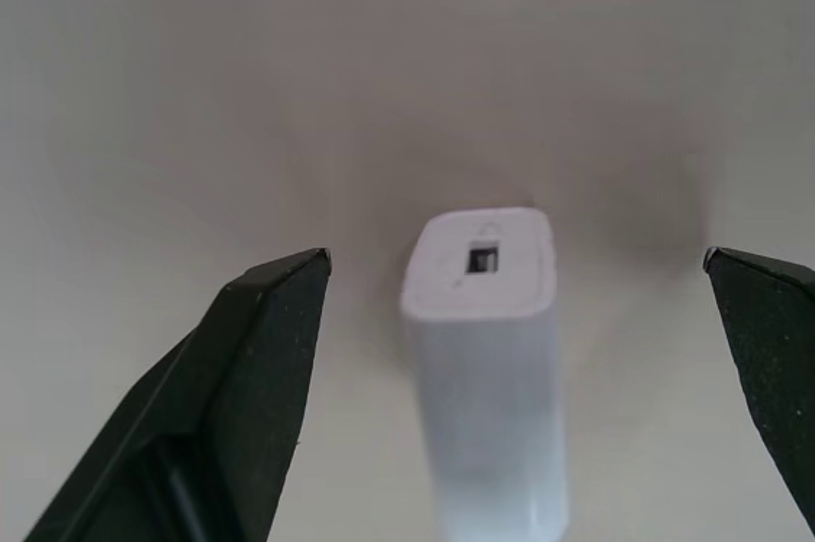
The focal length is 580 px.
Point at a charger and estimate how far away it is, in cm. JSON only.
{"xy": [485, 368], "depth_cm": 8.4}
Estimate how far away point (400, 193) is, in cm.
11.1
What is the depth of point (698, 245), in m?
0.111
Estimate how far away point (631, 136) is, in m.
0.103
